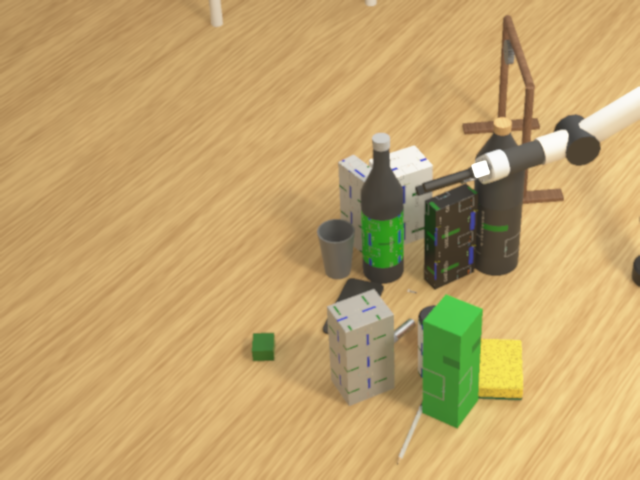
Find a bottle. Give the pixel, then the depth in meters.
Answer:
(499, 211), 2.188 meters

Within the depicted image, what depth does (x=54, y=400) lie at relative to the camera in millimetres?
2102

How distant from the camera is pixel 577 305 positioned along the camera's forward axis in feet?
7.28

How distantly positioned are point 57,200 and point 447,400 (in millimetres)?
967

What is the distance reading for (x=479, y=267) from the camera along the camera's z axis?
7.516ft

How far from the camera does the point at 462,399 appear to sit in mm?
1984

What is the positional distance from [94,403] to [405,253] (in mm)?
645

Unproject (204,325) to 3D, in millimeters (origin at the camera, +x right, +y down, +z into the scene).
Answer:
(-206, 152, 2224)

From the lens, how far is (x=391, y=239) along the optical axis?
2219mm

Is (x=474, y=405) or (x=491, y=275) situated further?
(x=491, y=275)

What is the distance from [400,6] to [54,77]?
33.36 inches

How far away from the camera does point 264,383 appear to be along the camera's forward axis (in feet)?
6.92

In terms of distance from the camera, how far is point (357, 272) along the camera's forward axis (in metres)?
2.31

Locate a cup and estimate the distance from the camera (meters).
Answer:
(336, 247), 2.237 meters

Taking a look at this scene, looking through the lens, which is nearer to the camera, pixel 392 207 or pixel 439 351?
pixel 439 351

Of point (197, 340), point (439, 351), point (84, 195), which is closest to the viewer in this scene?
point (439, 351)

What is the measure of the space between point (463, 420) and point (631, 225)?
59.8 centimetres

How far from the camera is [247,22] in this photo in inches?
118.85

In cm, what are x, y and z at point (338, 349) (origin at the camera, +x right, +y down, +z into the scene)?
(3.0, 17.6, 201.3)
